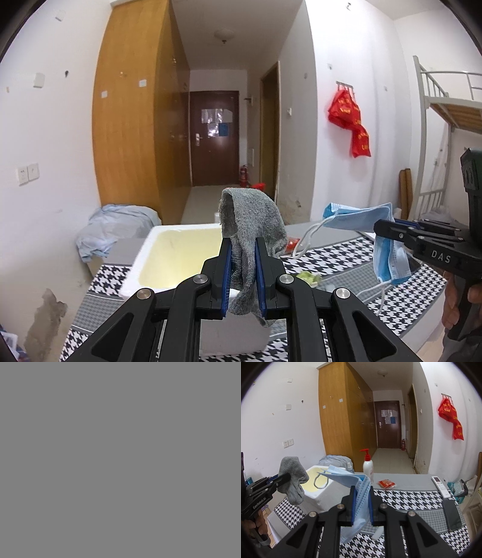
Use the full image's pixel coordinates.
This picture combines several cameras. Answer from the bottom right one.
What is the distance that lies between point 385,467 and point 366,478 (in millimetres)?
2219

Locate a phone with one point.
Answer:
[452,514]

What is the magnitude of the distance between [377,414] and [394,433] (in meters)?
1.061

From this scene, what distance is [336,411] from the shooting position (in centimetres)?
130.3

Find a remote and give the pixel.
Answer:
(440, 484)

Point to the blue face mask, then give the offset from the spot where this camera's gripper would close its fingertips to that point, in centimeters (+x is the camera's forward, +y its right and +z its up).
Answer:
[352, 481], offset (-0.6, -1.3, 1.4)

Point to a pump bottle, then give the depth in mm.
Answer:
[368, 466], 403 mm

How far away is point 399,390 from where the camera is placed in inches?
101.07

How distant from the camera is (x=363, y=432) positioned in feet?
6.610

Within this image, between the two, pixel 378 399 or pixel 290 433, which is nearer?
pixel 290 433

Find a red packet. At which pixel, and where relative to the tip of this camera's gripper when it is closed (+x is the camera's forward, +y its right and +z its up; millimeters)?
[386,483], offset (306, 121, -56)

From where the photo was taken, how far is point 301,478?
161 millimetres

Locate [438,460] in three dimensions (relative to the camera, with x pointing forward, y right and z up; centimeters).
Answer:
(101.7, 113.2, 5.4)

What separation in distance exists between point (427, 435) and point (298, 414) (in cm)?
200.4

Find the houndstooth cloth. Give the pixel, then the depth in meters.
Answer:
(406, 497), 0.355 meters

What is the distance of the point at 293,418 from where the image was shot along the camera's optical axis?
0.924 m

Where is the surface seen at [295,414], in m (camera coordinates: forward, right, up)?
(0.924, -0.959, 0.721)

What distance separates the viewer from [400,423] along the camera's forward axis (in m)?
3.171

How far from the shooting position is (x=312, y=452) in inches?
54.27

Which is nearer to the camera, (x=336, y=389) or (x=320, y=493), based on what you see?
(x=320, y=493)

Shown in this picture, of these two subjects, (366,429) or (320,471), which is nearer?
(320,471)

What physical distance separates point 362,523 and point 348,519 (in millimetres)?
36

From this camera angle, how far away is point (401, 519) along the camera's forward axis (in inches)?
2.40
